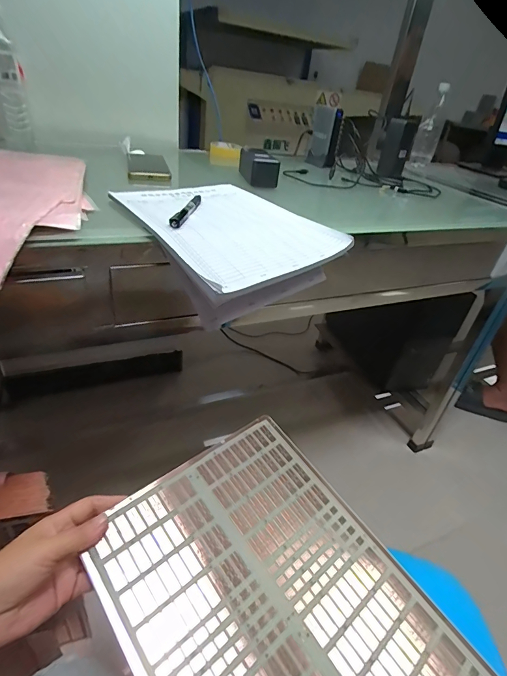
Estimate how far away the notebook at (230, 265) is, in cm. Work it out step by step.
Edge pixels: (109, 193), (352, 246)
Real span ≈ 35.5 cm
Span in pixels = sqrt((352 - 109)^2 + (246 - 193)^2) = 249 px
Focal length ≈ 370 px
Depth = focal length * real span / span in pixels = 370 * 35.5 / 249 = 52.8 cm
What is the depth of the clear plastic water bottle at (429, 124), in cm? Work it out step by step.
Edge pixels: (445, 81), (417, 167)
Real span ≈ 28.2 cm
Span in pixels = sqrt((445 - 417)^2 + (167 - 81)^2) = 90 px
Depth = focal length * real span / span in pixels = 370 * 28.2 / 90 = 115.9 cm
